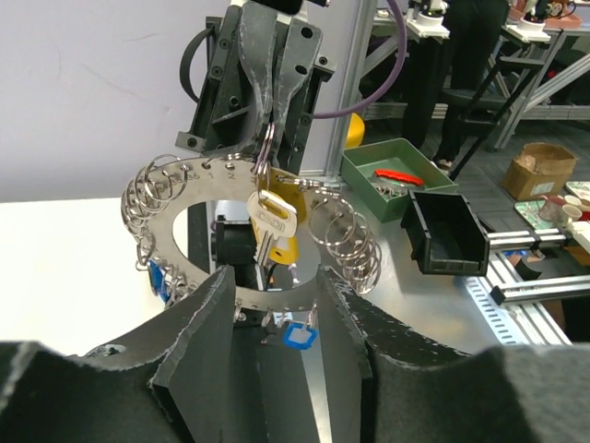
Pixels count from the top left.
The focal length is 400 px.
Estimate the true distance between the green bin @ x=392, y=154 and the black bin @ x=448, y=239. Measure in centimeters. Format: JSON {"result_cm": 29.4}
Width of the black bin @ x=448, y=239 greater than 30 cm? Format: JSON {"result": false}
